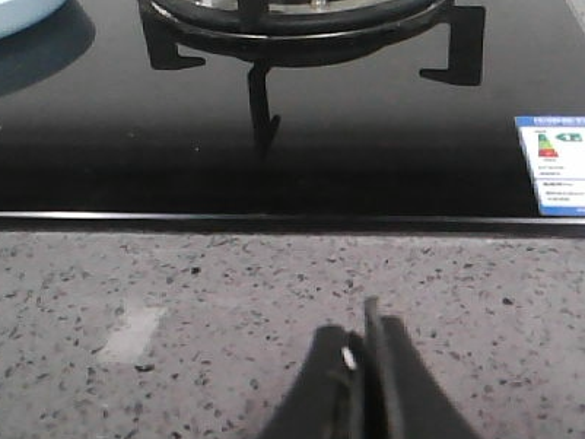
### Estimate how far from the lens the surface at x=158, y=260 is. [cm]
About 23 centimeters.

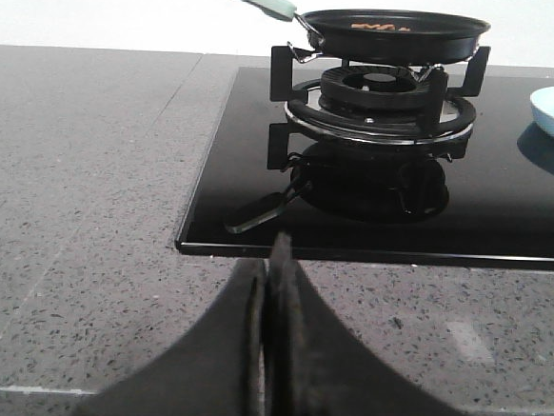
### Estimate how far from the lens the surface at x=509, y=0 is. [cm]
About 66 centimeters.

